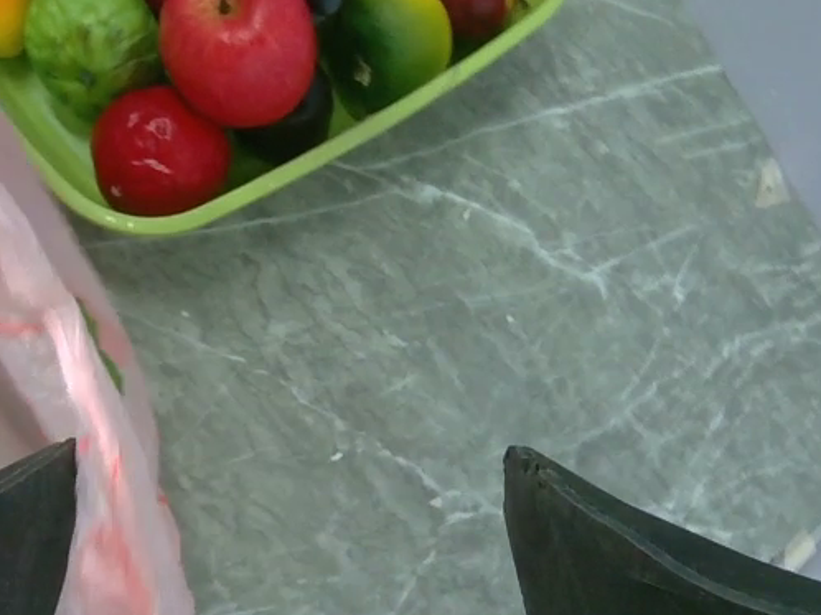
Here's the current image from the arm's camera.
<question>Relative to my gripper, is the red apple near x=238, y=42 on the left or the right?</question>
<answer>The answer is left.</answer>
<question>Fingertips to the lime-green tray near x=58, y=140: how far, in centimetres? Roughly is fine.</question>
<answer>I'd put it at 34 centimetres.</answer>
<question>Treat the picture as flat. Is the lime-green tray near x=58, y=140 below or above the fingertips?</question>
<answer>In the picture, the lime-green tray near x=58, y=140 is above the fingertips.</answer>
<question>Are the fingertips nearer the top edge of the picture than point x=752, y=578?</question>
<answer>Yes.</answer>
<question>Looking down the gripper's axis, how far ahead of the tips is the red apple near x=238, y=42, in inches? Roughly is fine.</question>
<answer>About 10 inches.</answer>
